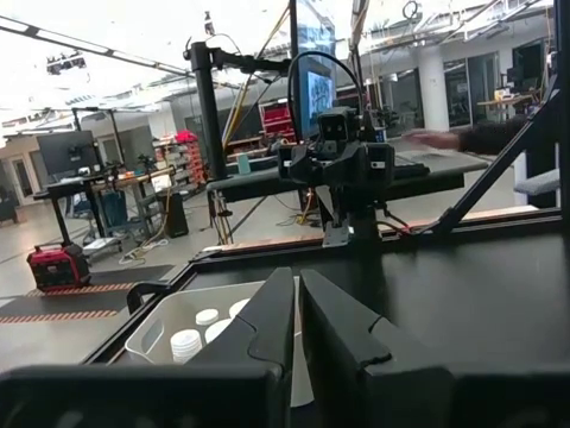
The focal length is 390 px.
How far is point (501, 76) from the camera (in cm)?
399.8
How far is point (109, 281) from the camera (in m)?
2.830
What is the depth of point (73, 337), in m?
2.178
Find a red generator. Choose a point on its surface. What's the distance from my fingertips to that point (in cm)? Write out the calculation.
Where the fingertips would meet: pixel (297, 284), depth ≈ 11.0 cm
Red generator: pixel (59, 265), depth ≈ 295.6 cm
Forward = object depth − fingertip depth = 295.6 − 11.0 = 284.6 cm
Right of the fingertips ≈ -157.3 cm
Down from the fingertips ≈ 35.3 cm
Straight-line distance = √(forward² + right² + down²) = √(284.6² + (-157.3)² + 35.3²) = 327.1 cm
